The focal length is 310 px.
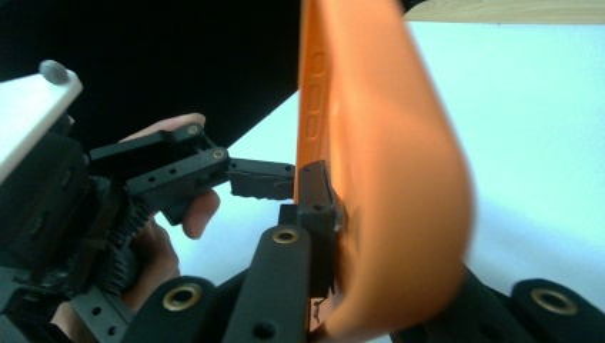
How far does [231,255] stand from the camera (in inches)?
12.49

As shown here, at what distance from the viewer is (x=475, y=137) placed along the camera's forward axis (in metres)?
0.274

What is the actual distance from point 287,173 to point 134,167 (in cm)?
7.5

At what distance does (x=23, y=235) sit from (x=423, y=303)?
5.26 inches

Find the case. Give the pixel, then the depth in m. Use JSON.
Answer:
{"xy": [385, 177], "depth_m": 0.049}

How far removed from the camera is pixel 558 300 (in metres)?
0.057

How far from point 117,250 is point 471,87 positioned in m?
0.335

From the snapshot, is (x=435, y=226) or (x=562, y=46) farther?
(x=562, y=46)

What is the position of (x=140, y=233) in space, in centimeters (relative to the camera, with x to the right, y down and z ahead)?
(-9.3, 3.6, 17.8)

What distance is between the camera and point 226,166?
15.7 cm

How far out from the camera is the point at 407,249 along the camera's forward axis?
5.0 centimetres

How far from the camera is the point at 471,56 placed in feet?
1.147

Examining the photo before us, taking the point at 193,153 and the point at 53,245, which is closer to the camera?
the point at 53,245

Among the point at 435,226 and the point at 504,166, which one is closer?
the point at 435,226

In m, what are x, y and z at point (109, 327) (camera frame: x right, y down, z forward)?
(-0.070, 0.057, 0.112)

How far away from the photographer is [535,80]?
0.935 ft

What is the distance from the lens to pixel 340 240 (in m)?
0.085

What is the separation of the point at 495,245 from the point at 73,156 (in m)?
0.247
